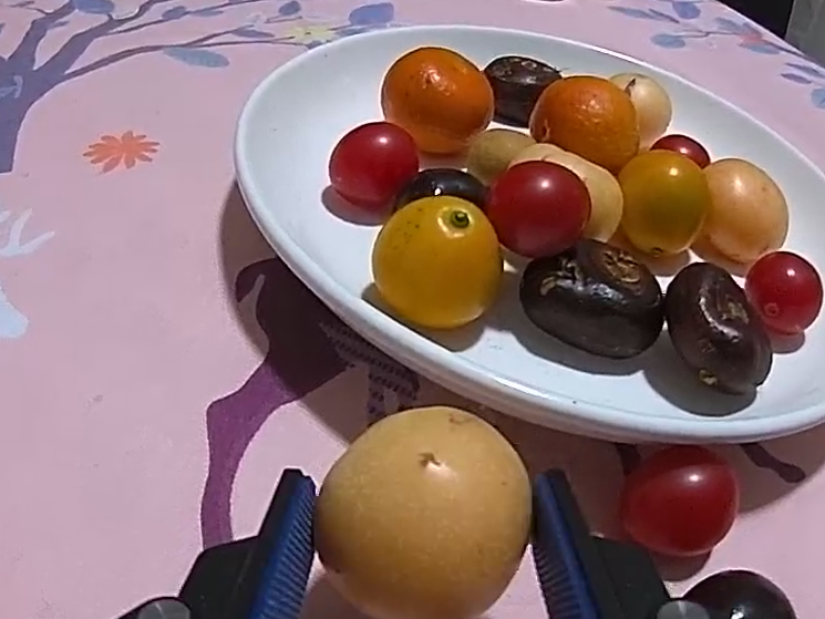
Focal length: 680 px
Question: For my lab report, what is the width of the yellow round fruit at (421, 514)? Reply in plain English.
Answer: The breadth of the yellow round fruit at (421, 514) is about 39 mm.

Question: Which object has the greater depth, the yellow round fruit at (421, 514) or the red tomato at (680, 499)? Reply in plain English.
Answer: Ranking the yellow round fruit at (421, 514) and the red tomato at (680, 499) by depth, the farther comes out as the red tomato.

